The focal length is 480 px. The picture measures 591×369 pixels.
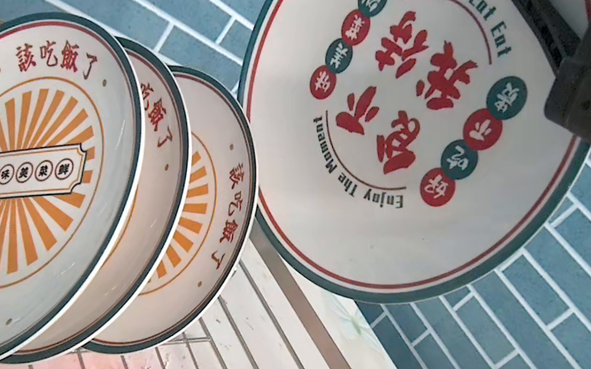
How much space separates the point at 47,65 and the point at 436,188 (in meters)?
0.219

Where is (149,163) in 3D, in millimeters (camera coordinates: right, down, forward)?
(-80, -8, 267)

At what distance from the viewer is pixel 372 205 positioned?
0.885 feet

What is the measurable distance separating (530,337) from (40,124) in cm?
61.2

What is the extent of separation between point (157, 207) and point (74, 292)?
0.200ft

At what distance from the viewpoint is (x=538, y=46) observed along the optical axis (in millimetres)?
226

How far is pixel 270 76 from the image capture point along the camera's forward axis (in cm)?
30.2

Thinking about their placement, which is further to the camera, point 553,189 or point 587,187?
point 587,187

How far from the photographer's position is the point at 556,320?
0.609 metres

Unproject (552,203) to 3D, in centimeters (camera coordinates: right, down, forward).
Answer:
(11.2, 1.0, 21.5)

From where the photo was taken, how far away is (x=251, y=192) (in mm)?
296

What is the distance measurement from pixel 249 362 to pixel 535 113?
314 millimetres

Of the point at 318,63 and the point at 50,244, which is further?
the point at 318,63

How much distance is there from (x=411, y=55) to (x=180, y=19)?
36.9 centimetres

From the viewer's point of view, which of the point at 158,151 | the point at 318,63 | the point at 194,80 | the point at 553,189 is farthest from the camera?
the point at 194,80

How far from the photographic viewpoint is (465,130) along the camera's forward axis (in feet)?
0.809

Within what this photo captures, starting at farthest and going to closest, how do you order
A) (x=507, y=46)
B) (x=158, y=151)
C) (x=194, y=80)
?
(x=194, y=80) > (x=158, y=151) > (x=507, y=46)

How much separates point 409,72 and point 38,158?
198mm

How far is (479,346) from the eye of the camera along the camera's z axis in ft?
2.145

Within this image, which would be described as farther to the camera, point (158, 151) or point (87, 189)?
point (158, 151)

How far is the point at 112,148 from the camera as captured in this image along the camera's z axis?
243mm

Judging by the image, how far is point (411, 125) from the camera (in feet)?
0.864

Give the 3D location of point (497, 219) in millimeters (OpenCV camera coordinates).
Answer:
(94, 17, 229)
